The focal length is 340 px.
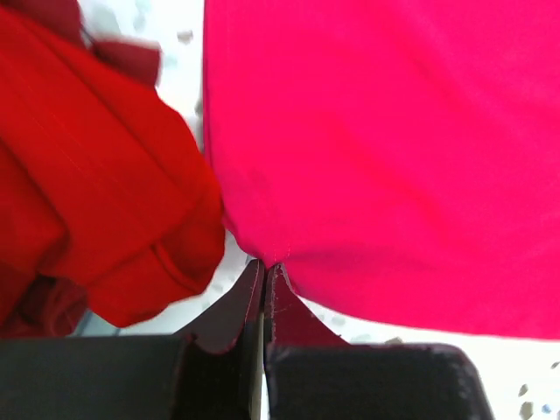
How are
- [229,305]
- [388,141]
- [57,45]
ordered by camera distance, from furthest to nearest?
[388,141] → [57,45] → [229,305]

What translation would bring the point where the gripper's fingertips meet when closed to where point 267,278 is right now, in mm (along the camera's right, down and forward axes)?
(2, -1, -28)

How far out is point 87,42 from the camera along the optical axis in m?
0.131

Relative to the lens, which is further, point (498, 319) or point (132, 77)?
point (498, 319)

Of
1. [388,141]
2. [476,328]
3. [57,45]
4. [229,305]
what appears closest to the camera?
[229,305]

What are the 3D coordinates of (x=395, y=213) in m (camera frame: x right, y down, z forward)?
(0.081, 0.001, 0.250)

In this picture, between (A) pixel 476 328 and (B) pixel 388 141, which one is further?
(A) pixel 476 328

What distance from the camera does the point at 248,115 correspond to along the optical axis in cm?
23.4

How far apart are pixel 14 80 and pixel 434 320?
0.966ft

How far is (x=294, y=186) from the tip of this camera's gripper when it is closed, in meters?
0.104

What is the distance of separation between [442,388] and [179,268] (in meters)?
0.136

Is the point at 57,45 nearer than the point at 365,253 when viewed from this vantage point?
Yes

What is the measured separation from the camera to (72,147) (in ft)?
0.403

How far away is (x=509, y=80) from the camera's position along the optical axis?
9.80 inches

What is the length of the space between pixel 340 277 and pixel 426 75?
158 mm

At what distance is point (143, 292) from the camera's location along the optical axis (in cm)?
14.3

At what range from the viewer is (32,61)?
0.382 ft

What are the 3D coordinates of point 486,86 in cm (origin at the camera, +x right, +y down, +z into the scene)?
(14.7, -9.3, 24.7)

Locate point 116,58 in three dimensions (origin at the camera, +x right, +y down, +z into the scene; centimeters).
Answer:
(-6.3, -5.8, 12.6)

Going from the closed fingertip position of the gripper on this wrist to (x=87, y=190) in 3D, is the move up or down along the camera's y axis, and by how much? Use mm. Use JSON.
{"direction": "up", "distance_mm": 33}

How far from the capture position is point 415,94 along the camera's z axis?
244 millimetres

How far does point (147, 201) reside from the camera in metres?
0.132

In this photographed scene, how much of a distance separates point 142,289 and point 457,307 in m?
0.240

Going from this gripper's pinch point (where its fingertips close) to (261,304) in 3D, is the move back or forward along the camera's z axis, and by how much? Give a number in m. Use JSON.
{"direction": "back", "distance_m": 0.051}

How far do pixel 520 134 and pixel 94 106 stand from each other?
0.923ft

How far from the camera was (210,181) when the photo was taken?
0.159 metres

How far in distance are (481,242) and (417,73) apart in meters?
0.137
